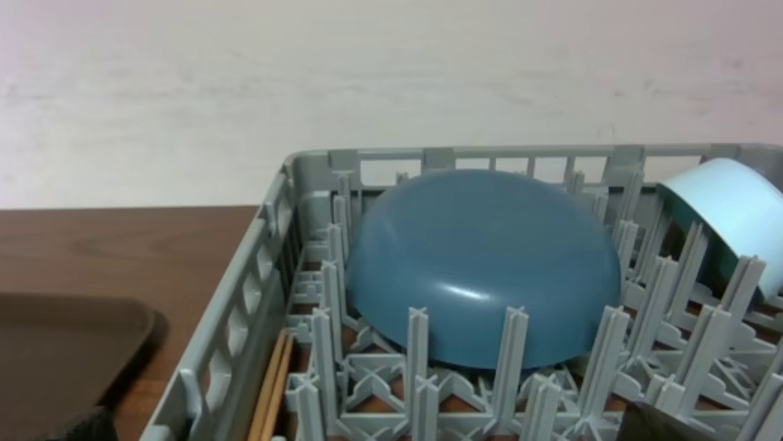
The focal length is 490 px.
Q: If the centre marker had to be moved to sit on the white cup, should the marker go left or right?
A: right
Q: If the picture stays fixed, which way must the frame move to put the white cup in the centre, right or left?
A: right
